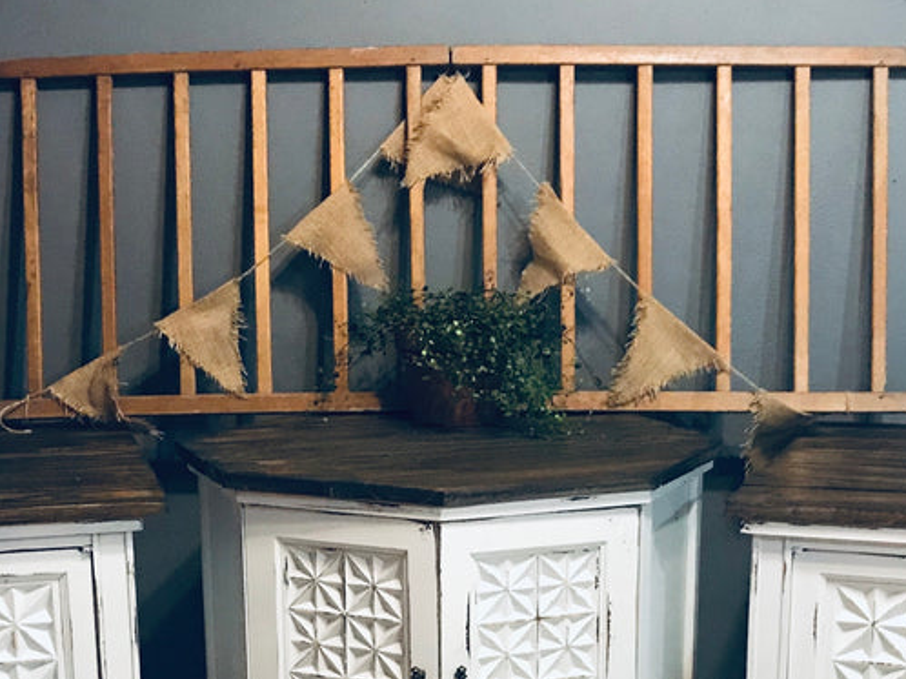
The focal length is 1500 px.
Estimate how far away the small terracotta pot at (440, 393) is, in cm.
233.6
